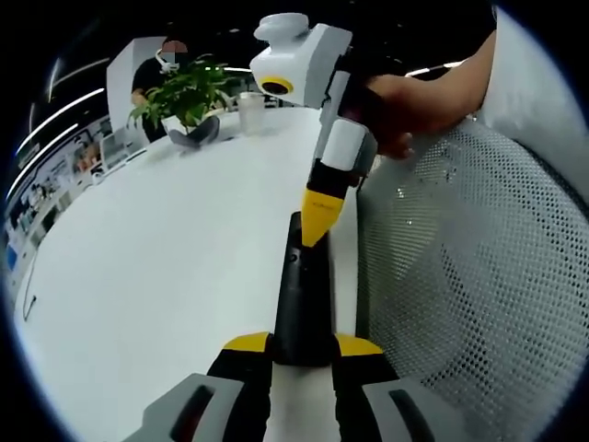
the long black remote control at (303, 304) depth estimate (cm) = 12.8
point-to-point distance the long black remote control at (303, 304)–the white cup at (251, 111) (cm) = 56.8
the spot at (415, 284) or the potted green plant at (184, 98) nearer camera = spot at (415, 284)
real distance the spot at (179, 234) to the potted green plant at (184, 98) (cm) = 51.8
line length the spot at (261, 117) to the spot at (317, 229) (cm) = 54.6
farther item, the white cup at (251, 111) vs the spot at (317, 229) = white cup at (251, 111)
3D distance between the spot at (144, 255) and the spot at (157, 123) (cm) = 59.4
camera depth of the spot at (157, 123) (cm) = 45.1
